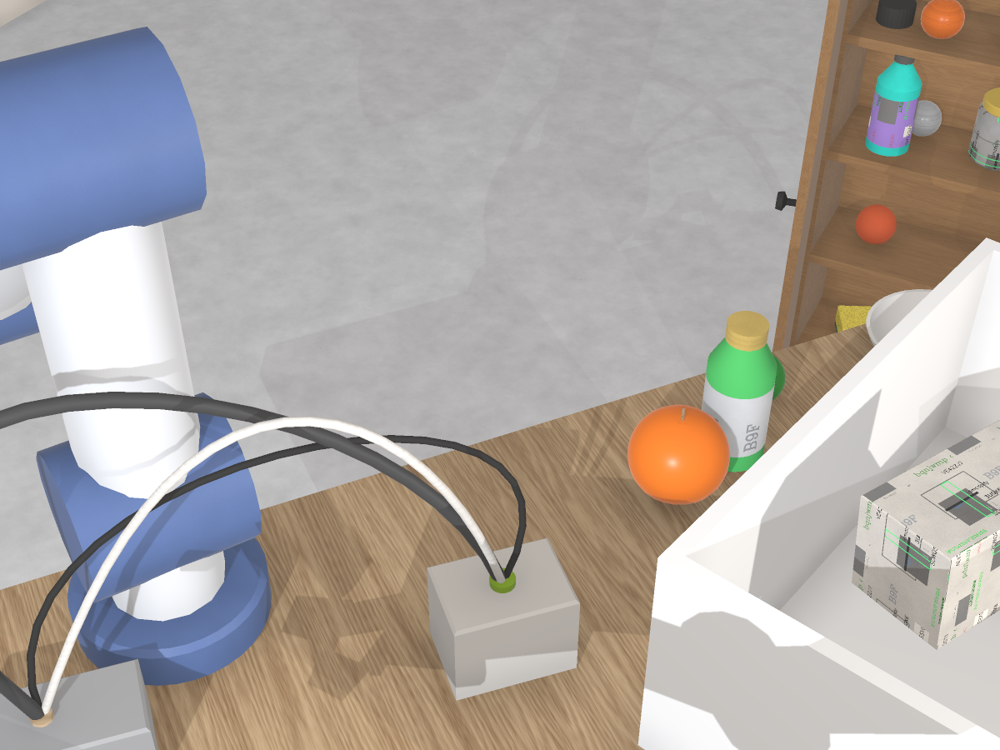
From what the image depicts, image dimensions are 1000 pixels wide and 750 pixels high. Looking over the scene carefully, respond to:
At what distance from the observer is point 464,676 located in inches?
34.83

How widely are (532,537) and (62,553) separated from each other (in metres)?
1.332

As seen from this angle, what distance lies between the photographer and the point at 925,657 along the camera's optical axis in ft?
3.027

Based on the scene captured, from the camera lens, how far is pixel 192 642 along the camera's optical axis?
89.2 centimetres

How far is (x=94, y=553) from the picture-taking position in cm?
82.6

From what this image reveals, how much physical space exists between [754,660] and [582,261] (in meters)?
2.005

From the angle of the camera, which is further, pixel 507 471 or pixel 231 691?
pixel 231 691

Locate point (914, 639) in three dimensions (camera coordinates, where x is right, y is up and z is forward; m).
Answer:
(0.274, -0.175, 0.934)

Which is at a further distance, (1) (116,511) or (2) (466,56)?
(2) (466,56)

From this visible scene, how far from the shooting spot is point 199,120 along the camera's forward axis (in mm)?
3136

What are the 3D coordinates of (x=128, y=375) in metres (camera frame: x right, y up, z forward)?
(-0.205, 0.000, 0.779)

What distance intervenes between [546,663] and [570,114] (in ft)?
7.818

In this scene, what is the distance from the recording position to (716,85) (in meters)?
3.260

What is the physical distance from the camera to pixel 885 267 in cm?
234.1

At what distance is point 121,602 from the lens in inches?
35.65

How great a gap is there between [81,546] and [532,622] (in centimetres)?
27.4

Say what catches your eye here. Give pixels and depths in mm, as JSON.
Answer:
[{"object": "box", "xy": [936, 540], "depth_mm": 775}]

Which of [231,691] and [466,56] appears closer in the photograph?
[231,691]
